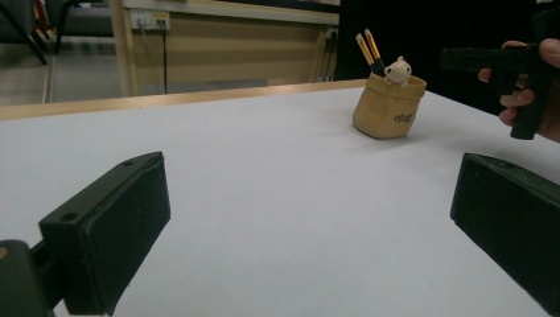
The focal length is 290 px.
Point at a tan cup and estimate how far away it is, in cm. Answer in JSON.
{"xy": [383, 116], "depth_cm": 37.4}
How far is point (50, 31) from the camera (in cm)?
322.0
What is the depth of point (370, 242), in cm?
22.3
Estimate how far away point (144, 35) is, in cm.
137.7
